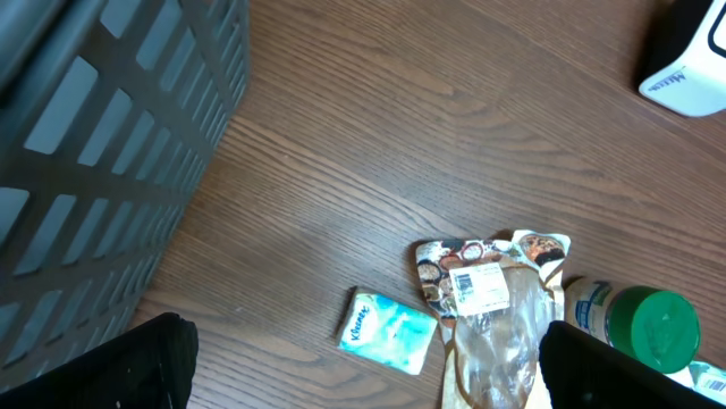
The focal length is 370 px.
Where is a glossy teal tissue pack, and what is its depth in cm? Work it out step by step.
Pixel: (387, 330)
Opposite edges: (346, 316), (427, 346)
Size in pixels = sqrt((427 - 346)**2 + (346 - 316)**2) = 86 px
Real size ~ 7.5 cm
Distance from the camera = focal length * real size / size in pixels = 370 * 7.5 / 86 = 32.3 cm
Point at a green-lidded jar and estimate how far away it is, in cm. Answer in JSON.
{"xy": [639, 317], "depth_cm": 28.9}
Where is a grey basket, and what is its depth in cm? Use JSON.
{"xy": [121, 85], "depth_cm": 12.4}
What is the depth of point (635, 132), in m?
0.401
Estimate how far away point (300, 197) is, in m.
0.335
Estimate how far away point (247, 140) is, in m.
0.330
